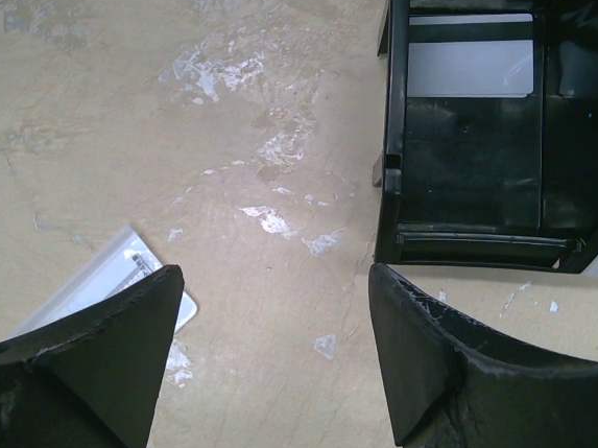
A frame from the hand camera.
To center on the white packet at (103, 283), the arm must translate left.
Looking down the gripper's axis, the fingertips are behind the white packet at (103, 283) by 77 millimetres.
